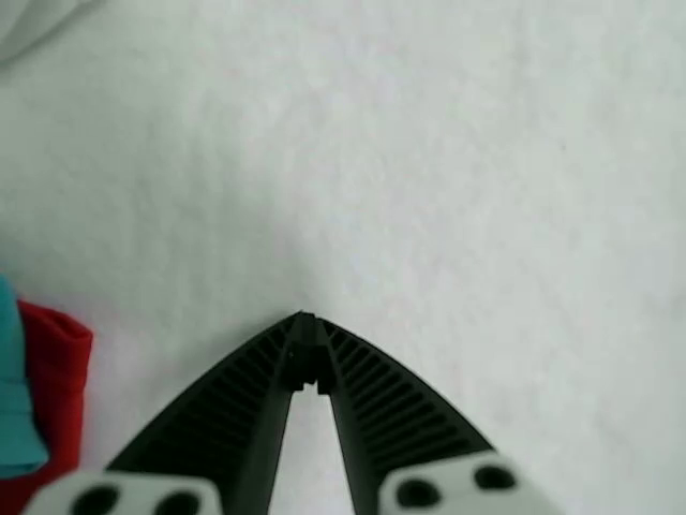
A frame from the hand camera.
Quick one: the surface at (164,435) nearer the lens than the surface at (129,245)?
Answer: Yes.
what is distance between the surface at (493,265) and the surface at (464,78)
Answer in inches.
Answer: 2 inches.
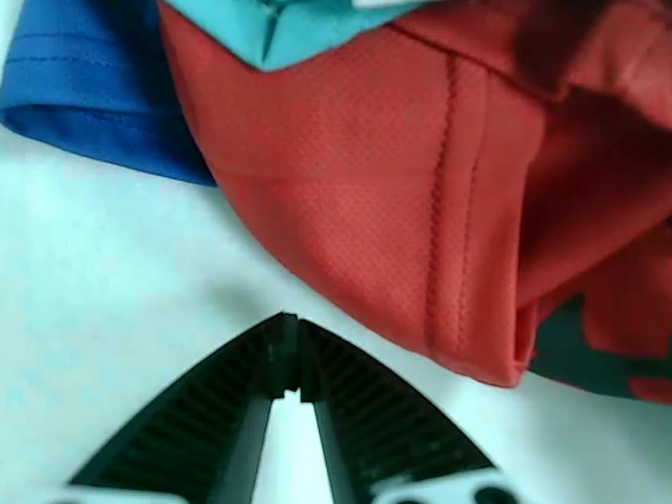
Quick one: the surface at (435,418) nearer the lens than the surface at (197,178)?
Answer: Yes.
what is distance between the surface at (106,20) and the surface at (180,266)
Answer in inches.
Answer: 3 inches.
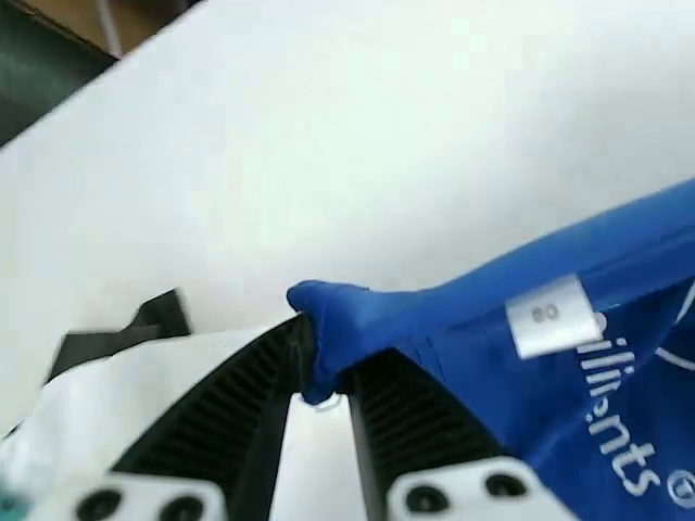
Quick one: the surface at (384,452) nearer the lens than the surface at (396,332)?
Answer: Yes.
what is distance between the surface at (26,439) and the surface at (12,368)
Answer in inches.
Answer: 5 inches.
